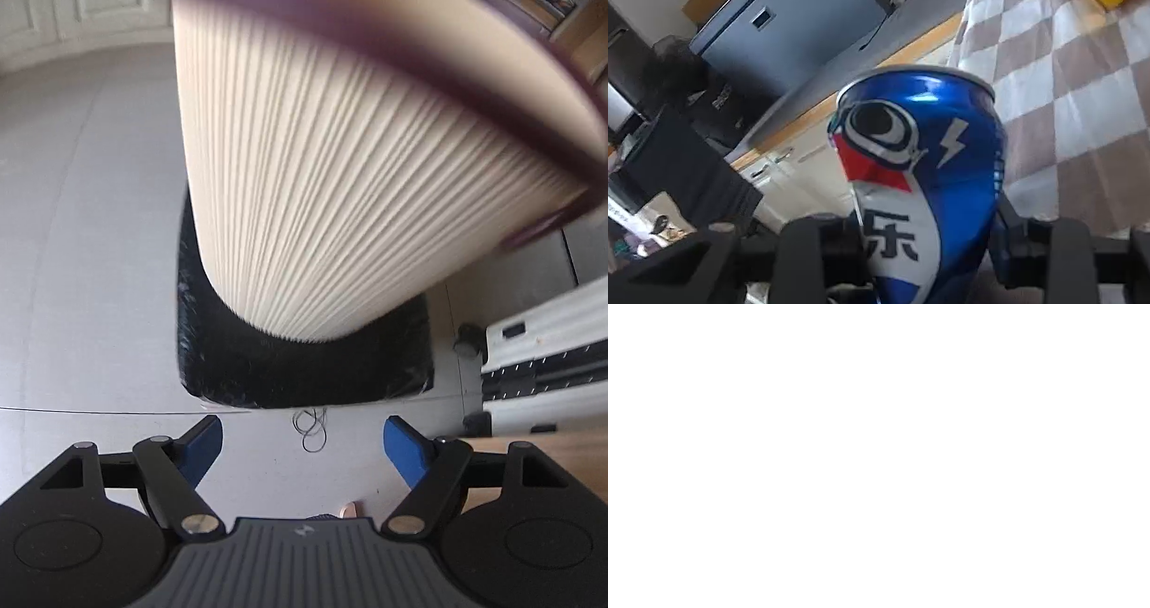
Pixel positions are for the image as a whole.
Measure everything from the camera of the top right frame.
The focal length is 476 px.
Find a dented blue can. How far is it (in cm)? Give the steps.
Position in the image: (920, 186)
Edge pixels: (854, 206), (1003, 175)
Span in the image = sqrt((1003 - 854)**2 + (206 - 175)**2) = 152 px
True span ~ 3.6 cm
Distance from the camera = focal length * true span / span in the image = 476 * 3.6 / 152 = 11.3 cm
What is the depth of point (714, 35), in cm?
154.6
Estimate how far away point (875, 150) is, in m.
0.10
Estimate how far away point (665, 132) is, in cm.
130.2
